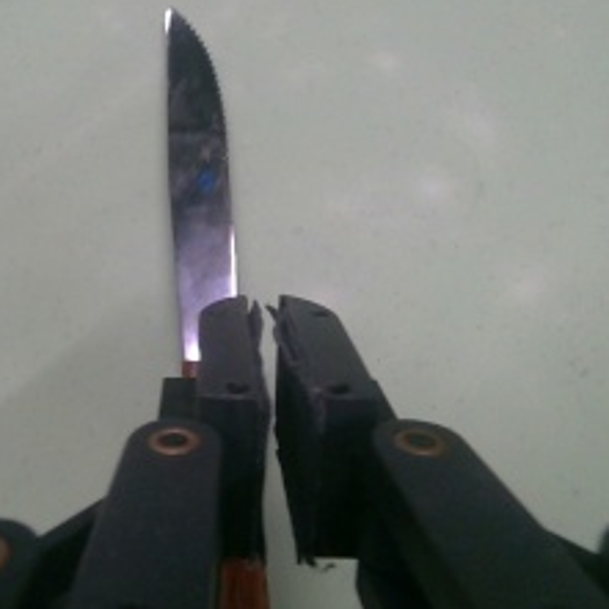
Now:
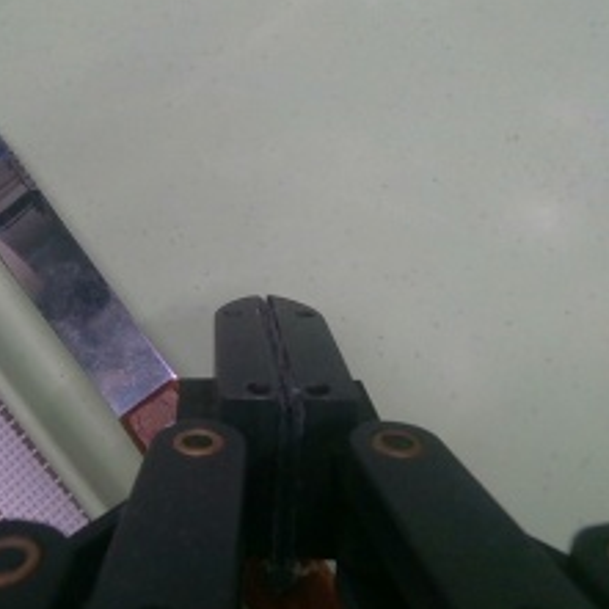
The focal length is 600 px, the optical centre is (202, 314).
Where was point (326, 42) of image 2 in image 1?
[137, 142]
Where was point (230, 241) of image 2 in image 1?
[39, 333]
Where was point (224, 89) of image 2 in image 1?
[41, 187]
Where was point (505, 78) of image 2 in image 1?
[294, 175]
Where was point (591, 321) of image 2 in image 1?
hidden
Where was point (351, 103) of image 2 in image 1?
[157, 199]
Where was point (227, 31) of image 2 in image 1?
[47, 132]
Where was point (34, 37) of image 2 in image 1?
out of view
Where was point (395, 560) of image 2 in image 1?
on the gripper
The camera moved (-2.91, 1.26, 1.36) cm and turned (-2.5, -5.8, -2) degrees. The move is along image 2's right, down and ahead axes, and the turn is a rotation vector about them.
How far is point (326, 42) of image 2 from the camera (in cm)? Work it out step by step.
In image 1: (137, 142)
Lens distortion: small
Corrected for the turn = (137, 142) rotated by (2.5, 5.8, 2) degrees = (204, 113)
Parallax in x = 204 − 326 = -122 px
Pixels from centre = 204 − 202 = 2 px
Depth = (focal length × move right − pixels from centre × move ahead) ÷ parallax = (600 × (-2.91) − 2 × 1.36) ÷ (-122) = (-1746 − 2.72) ÷ (-122) = -1748.72 ÷ (-122) = 14.3 cm
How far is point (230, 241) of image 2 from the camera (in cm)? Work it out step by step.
In image 1: (39, 333)
Lens distortion: small
Corrected for the turn = (39, 333) rotated by (2.5, 5.8, 2) degrees = (103, 302)
Parallax in x = 103 − 230 = -127 px
Pixels from centre = 103 − 202 = -99 px
Depth = (focal length × move right − pixels from centre × move ahead) ÷ parallax = (600 × (-2.91) − (-99) × 1.36) ÷ (-127) = (-1746 − (-134.64)) ÷ (-127) = -1611.36 ÷ (-127) = 12.7 cm
